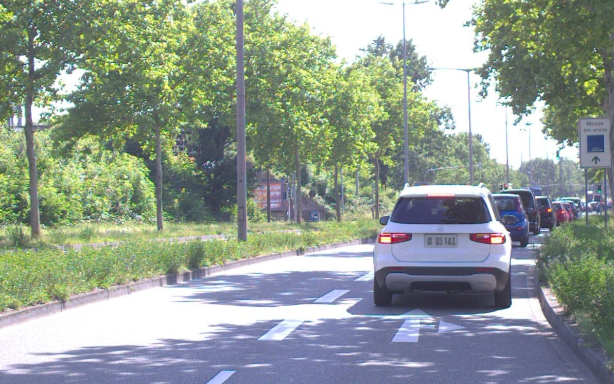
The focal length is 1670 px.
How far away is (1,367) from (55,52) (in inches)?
1461

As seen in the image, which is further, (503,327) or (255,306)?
(255,306)

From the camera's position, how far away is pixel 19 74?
51268 mm

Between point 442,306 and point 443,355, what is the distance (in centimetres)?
705

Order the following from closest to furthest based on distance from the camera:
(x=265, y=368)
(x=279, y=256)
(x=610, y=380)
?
(x=610, y=380) → (x=265, y=368) → (x=279, y=256)

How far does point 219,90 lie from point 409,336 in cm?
5280

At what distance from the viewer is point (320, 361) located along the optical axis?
15.5 metres

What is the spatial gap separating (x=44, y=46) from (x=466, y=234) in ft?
111

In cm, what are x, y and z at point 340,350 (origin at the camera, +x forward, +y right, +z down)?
(1664, 33, 157)

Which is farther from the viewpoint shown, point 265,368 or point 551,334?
point 551,334

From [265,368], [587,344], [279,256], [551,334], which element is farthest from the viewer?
[279,256]

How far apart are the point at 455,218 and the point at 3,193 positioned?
5943 cm

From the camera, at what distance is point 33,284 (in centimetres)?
2003

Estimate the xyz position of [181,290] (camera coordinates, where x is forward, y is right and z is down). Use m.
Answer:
(26.12, -1.97, 1.54)

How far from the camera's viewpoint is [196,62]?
6420 centimetres

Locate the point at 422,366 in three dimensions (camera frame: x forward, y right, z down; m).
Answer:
(15.01, 1.04, 1.57)

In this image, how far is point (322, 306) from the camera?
2296cm

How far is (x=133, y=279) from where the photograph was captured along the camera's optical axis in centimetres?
2465

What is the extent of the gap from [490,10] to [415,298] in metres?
31.3

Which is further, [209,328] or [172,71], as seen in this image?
[172,71]

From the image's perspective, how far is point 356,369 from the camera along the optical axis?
14.6m

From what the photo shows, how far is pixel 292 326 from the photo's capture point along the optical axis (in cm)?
1916

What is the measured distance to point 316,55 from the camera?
79131mm
